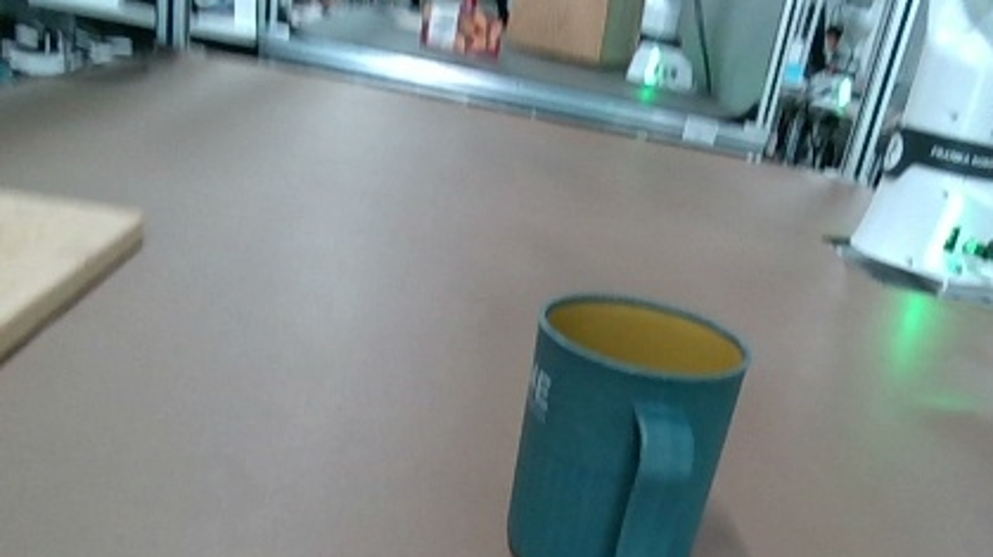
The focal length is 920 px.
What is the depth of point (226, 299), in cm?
54.3
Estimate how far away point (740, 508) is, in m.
0.433
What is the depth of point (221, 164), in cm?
85.4
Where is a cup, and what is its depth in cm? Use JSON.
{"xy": [624, 446], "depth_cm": 31.2}
